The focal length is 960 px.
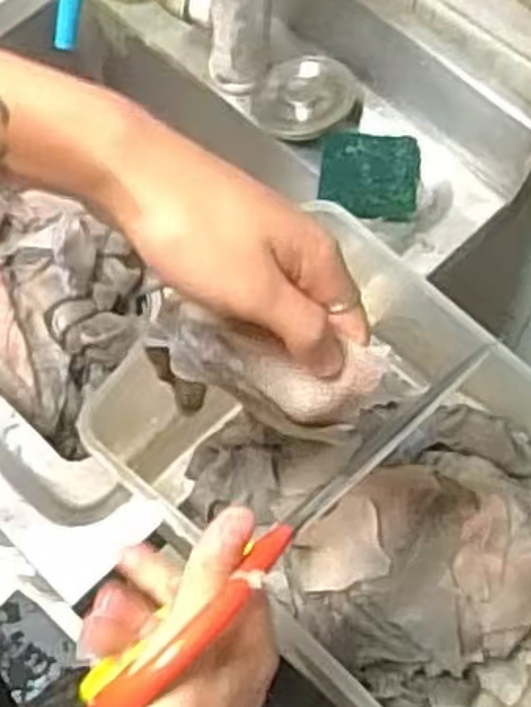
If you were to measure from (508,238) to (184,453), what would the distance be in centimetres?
35.5

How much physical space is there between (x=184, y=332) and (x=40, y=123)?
11.2cm

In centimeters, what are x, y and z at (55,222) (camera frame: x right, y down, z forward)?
(-18.9, -11.6, 87.4)

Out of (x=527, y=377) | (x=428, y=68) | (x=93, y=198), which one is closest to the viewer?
(x=93, y=198)

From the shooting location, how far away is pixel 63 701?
1326 millimetres

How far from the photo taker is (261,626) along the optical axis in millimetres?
413

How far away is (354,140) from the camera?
2.613ft

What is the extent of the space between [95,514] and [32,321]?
0.853 feet

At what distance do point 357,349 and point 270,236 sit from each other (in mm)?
65

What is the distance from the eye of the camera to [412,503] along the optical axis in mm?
565

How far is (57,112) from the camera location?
350mm

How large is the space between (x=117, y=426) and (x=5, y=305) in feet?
0.734

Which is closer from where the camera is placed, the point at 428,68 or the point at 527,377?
the point at 527,377

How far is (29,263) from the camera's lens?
2.846 feet

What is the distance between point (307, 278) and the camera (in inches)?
15.36

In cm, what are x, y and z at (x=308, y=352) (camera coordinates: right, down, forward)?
(1.8, 0.0, 39.7)

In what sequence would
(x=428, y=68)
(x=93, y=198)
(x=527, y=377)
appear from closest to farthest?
1. (x=93, y=198)
2. (x=527, y=377)
3. (x=428, y=68)

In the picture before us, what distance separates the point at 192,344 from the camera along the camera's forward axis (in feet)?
1.379

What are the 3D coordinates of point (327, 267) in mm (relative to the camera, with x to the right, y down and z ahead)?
(25, -34, 395)

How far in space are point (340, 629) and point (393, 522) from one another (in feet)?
0.247

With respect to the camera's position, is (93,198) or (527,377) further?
(527,377)

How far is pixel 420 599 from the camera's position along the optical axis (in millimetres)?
549
